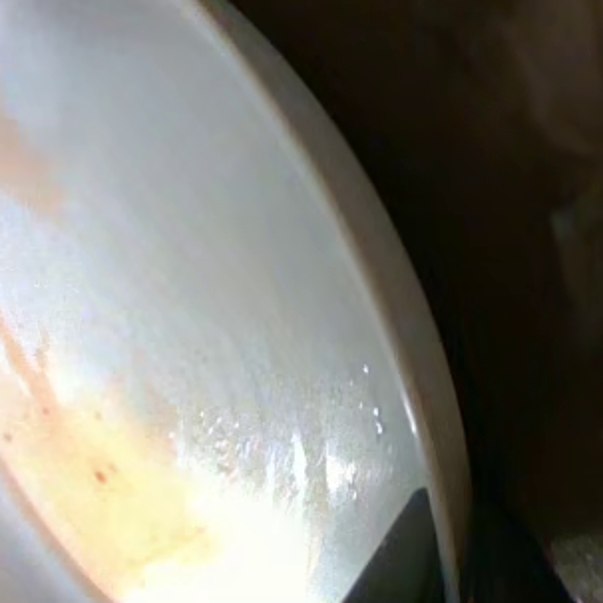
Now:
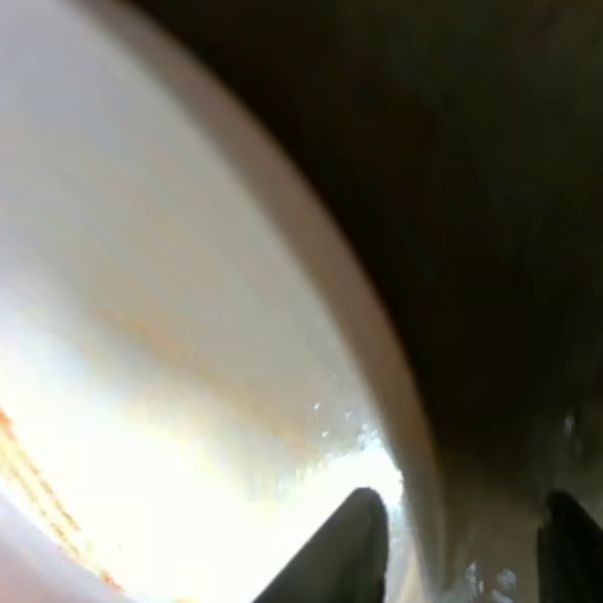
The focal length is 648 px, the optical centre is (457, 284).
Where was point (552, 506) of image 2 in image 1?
on the gripper
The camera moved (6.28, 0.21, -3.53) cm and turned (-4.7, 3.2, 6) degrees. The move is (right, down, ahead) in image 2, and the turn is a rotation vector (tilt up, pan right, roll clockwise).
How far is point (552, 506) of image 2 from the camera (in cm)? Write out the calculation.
In image 1: it moves with the camera, so can't triangulate
Depth ~ 8.6 cm
